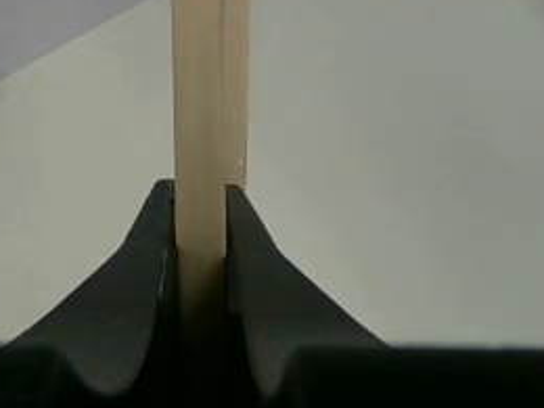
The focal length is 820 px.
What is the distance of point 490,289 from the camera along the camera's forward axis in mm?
499

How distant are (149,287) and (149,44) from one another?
514mm

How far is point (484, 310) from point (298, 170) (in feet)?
0.464

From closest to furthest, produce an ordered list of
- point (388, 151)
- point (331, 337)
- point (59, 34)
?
point (331, 337) < point (388, 151) < point (59, 34)

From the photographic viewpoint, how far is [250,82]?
1.866ft

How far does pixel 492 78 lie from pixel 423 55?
0.048 metres

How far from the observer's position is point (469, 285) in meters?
0.501

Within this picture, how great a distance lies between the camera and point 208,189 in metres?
0.116

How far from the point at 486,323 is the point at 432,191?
0.085 metres

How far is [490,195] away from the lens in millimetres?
519

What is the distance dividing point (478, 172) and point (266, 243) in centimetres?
42.9

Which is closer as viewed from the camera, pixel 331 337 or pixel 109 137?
pixel 331 337

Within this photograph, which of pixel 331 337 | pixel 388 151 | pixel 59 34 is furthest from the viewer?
pixel 59 34

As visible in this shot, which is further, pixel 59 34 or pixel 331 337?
pixel 59 34

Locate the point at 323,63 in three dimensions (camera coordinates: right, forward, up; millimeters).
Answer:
(35, 566, 98)

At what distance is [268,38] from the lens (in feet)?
1.899

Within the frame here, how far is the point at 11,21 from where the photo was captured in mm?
551

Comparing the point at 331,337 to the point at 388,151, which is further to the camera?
the point at 388,151

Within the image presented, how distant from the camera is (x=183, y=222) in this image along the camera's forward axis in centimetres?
12.0

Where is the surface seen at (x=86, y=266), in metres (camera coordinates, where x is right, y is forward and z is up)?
(-0.121, 0.535, -0.040)

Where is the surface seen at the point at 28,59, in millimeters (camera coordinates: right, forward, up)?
(-182, 592, 107)

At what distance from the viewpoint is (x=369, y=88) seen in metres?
0.555

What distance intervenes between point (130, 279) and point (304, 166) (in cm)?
44.3
